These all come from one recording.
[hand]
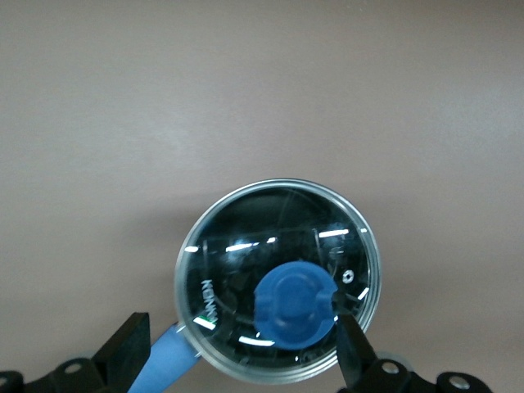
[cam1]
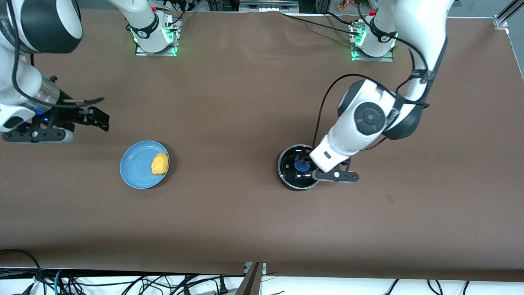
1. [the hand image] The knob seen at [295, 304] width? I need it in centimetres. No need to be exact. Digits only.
5
